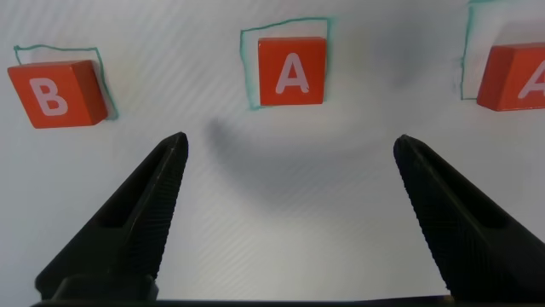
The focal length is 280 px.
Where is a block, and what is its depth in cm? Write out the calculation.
Location: (521, 77)
Edges: (510, 44), (510, 110)
Size in the image = 110 - 44 = 66 px
Physical size: about 3.0 cm
Depth = focal length * physical size / size in the image = 280 * 3.0 / 66 = 12.7 cm
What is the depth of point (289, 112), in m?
0.147
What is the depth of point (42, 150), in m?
0.155
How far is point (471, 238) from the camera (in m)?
0.078
